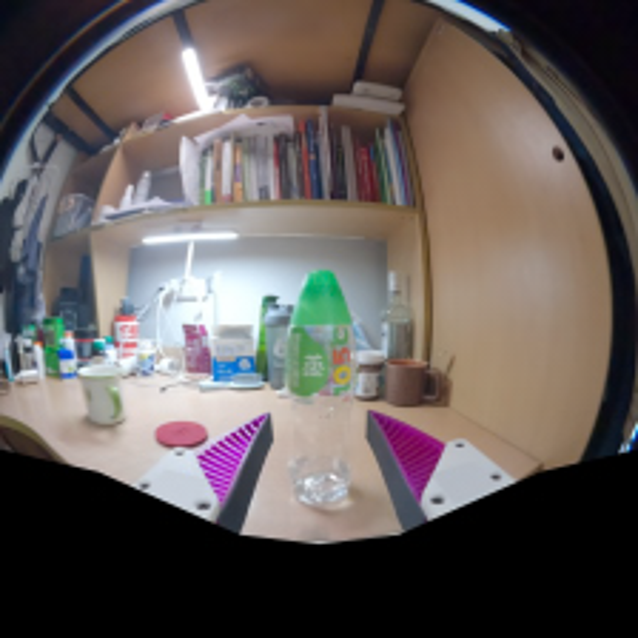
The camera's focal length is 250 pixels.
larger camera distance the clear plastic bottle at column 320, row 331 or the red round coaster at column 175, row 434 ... the red round coaster
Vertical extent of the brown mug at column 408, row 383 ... 8.8 cm
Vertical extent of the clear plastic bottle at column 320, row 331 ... 21.8 cm
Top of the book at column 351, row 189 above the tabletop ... 71.8 cm
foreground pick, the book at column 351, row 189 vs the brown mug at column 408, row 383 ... the brown mug
